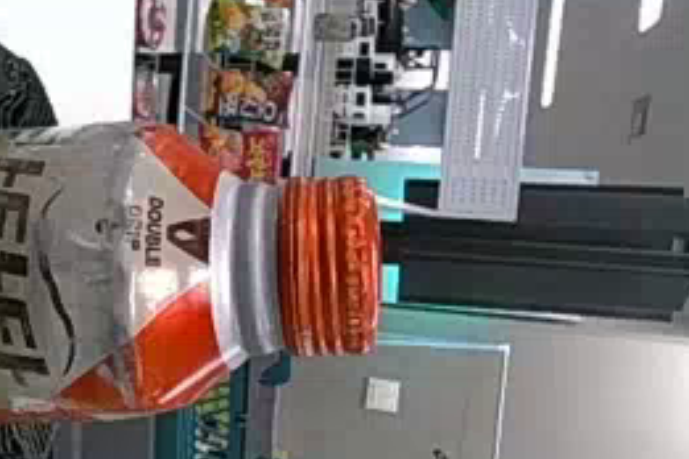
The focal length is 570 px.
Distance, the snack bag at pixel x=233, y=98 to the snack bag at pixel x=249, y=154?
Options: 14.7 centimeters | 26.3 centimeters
14.7 centimeters
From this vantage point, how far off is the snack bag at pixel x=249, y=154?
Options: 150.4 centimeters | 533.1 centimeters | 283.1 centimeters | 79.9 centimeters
150.4 centimeters
